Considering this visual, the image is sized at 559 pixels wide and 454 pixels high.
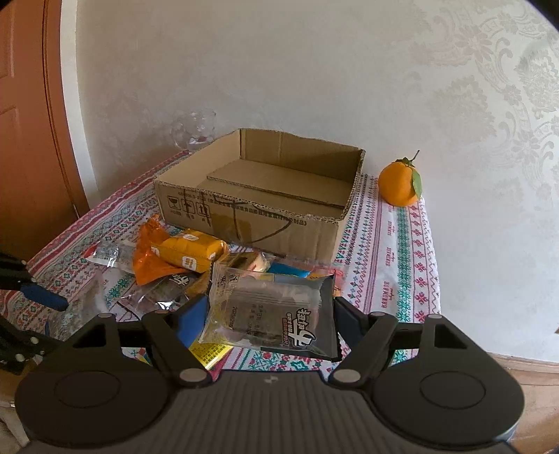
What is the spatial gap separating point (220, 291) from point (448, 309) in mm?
743

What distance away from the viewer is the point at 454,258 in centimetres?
52.3

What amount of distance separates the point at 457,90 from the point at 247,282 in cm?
50.7

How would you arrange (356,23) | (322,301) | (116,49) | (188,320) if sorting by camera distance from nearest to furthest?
(188,320), (322,301), (356,23), (116,49)

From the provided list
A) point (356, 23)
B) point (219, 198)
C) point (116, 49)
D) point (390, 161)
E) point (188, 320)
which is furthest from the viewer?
point (116, 49)

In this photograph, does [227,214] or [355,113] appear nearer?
[227,214]

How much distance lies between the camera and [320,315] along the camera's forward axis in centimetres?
12.7

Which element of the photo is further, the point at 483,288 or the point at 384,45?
the point at 483,288

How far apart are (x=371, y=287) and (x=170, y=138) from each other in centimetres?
62.6

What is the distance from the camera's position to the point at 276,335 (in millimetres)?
121

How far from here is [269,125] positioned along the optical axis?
1.730 ft

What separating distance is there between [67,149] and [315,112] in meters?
0.88

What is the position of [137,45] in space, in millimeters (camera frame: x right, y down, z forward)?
(-361, -532, 493)

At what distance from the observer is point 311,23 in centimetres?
36.4

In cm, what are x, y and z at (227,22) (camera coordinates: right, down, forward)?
(-9.2, -46.5, 40.8)

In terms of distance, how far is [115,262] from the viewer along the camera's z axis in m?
0.28

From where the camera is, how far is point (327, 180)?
46.5 cm

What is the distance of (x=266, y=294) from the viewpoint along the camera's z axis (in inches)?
5.42

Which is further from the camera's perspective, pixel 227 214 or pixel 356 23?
pixel 356 23

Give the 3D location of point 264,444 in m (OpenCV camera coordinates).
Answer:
(-0.001, 0.036, 0.036)

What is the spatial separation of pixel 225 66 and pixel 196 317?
558mm

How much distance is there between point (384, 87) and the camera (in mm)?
392

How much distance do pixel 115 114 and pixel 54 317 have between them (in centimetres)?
71.1
